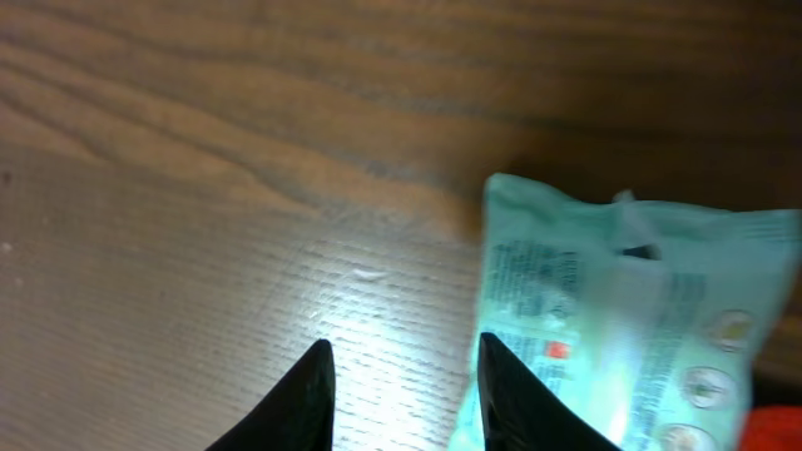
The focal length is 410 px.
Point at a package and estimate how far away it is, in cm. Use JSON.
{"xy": [635, 287], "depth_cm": 12.0}
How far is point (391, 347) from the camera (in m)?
0.156
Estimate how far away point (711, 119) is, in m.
0.122
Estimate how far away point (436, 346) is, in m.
0.151
